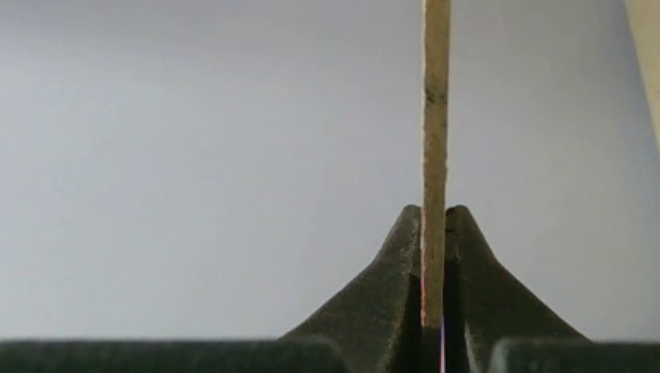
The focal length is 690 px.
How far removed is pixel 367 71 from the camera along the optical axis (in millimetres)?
703

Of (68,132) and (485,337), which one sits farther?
(68,132)

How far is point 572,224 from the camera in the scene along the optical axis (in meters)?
0.708

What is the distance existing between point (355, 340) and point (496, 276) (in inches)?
1.17

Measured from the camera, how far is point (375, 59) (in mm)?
700

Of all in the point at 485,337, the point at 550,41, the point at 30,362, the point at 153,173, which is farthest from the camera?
the point at 153,173

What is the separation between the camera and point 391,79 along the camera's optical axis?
70.2cm

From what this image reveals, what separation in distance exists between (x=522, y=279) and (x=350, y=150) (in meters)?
0.231

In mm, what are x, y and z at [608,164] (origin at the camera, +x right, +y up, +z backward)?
(297, 23, -694)

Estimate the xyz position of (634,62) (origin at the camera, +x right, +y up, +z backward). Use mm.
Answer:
(319, 130, -674)

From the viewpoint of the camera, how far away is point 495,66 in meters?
0.689

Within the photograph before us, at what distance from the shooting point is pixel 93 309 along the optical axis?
76.3 centimetres

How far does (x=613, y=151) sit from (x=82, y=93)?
549 mm

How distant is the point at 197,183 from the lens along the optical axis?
735 millimetres

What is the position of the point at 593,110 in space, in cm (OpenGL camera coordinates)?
(27.7, 7.9, -68.7)

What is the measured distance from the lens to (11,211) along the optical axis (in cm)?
75.4

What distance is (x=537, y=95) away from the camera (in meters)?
0.690

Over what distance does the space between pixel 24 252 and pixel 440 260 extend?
732 mm

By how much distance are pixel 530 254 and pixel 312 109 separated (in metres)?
0.277

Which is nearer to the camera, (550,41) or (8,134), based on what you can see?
(550,41)

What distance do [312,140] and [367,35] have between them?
122mm

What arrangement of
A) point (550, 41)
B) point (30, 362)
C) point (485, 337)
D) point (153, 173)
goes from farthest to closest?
point (153, 173), point (550, 41), point (485, 337), point (30, 362)

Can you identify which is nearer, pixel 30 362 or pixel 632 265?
pixel 30 362
